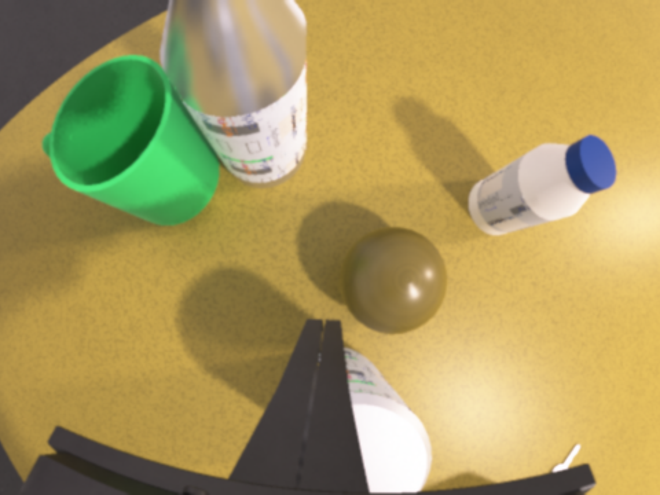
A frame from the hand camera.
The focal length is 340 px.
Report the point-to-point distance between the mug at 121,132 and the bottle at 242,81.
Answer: Just about 0.15 metres.
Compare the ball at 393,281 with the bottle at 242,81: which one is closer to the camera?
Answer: The bottle is the nearer one.
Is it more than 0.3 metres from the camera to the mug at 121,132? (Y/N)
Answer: N
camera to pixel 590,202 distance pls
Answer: Somewhere near 0.26 metres.
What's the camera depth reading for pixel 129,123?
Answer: Maybe 0.20 metres.
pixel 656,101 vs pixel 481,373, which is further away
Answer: Farther: pixel 656,101
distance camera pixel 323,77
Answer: That's 0.25 metres.
